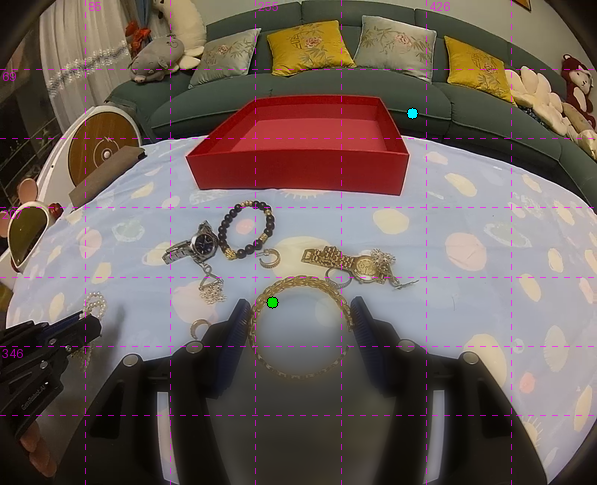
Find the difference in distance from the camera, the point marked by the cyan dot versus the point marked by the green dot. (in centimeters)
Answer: 50.4 cm.
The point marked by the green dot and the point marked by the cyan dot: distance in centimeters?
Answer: 83.8 cm.
